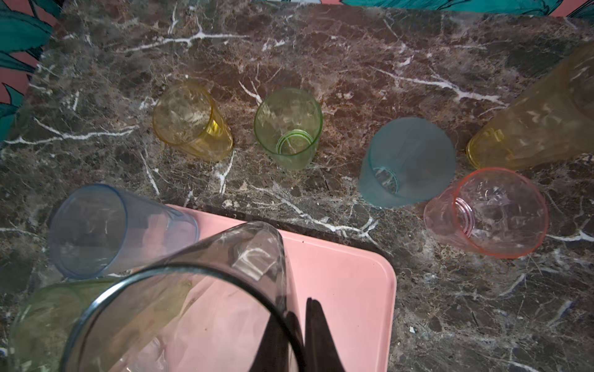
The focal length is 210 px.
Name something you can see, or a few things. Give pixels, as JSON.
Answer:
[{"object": "frosted blue glass", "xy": [406, 161]}, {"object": "smoky dark glass", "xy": [192, 306]}, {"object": "green glass", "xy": [288, 127]}, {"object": "pink glass", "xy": [485, 212]}, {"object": "tall amber glass", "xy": [530, 129]}, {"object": "short amber glass", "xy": [192, 122]}]

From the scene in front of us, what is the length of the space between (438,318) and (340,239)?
15.5cm

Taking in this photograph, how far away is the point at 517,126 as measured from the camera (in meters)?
0.22

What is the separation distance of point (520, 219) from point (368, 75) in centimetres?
27.1

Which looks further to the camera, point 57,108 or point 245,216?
point 57,108

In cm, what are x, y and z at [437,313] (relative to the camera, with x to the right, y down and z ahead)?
(18.9, 14.9, 27.4)

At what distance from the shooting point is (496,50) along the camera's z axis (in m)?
0.33

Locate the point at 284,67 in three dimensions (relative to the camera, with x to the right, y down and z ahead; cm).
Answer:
(-1.7, -20.7, 37.0)

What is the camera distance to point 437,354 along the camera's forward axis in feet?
0.87

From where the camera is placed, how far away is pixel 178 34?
0.41 m

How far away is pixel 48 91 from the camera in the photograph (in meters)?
0.42

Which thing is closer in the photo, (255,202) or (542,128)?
(542,128)

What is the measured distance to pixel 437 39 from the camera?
13.58 inches

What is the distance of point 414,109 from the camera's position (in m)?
0.33

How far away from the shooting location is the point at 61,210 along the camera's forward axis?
0.675 feet

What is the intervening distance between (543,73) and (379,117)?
0.25m

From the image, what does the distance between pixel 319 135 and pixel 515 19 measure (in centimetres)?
39.1

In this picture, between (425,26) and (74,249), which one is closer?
(74,249)
